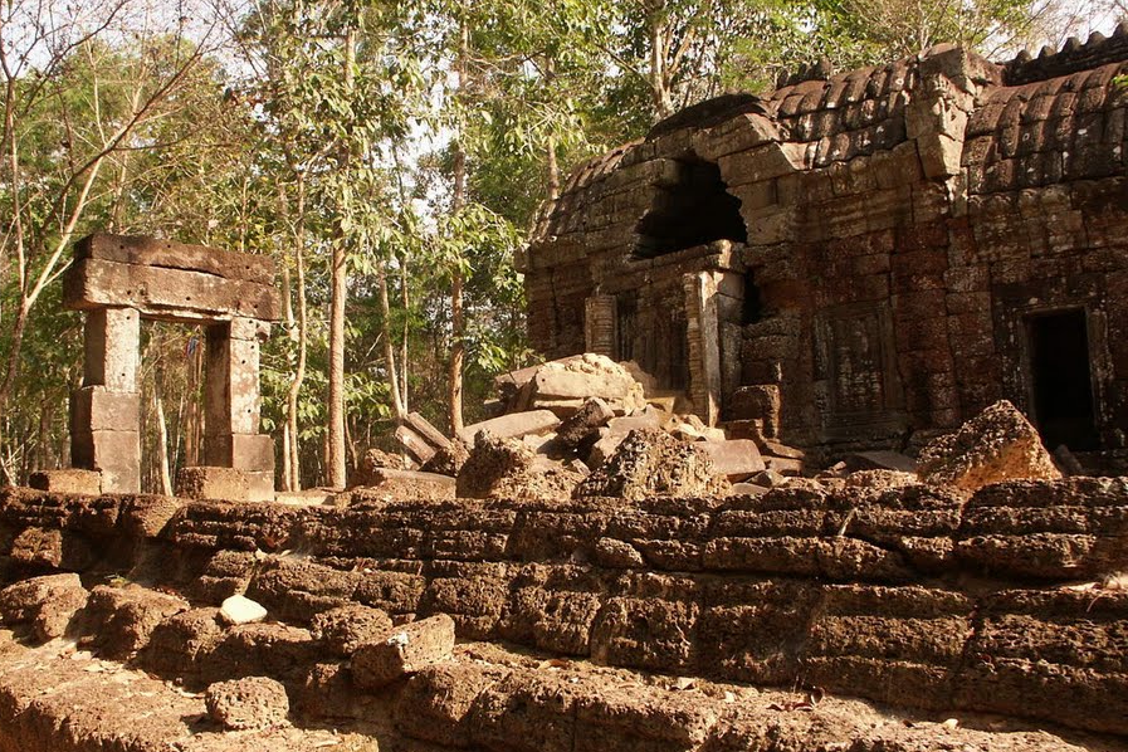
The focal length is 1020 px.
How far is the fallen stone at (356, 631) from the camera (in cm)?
441.4
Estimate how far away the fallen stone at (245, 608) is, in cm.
523.8
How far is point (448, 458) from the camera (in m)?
7.816
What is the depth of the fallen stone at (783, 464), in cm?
935.9
